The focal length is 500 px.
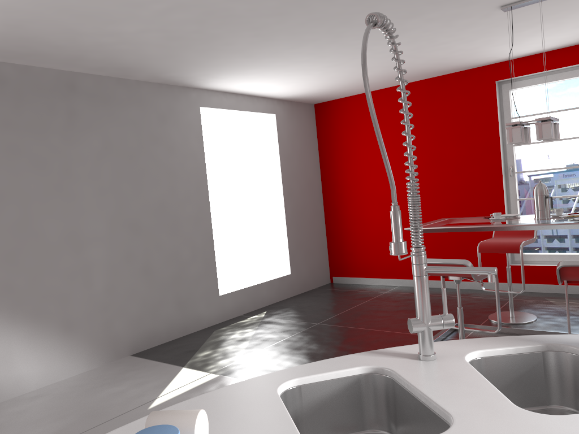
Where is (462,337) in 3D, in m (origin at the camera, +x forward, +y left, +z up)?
(3.40, -1.17, -0.82)

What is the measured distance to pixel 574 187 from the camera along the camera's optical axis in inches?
212

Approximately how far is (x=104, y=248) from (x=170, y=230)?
2.49ft

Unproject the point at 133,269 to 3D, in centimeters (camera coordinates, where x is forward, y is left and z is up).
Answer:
(475, 148, -50)

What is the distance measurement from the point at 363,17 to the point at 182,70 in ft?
6.01

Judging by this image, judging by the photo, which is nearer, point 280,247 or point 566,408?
point 566,408

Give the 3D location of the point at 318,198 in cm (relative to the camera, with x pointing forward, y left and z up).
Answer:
(719, -42, 27)

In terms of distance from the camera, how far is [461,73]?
232 inches

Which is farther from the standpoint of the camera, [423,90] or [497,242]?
[423,90]

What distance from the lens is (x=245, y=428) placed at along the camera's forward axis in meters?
1.08

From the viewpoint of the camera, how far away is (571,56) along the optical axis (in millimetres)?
5186

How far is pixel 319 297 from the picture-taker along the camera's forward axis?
6.41 metres

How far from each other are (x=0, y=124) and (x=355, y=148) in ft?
14.2

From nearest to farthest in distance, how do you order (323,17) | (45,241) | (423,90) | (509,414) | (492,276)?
(509,414)
(492,276)
(323,17)
(45,241)
(423,90)

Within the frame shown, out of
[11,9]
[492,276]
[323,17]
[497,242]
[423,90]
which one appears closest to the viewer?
[492,276]

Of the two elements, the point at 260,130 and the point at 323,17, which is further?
the point at 260,130

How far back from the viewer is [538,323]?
4.47 meters

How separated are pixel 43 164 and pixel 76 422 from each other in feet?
6.78

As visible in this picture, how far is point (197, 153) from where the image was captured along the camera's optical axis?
17.8 feet

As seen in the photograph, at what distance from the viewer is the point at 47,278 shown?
4108mm

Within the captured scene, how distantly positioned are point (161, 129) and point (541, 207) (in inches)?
139

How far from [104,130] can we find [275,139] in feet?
8.17

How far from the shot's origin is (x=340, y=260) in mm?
7194
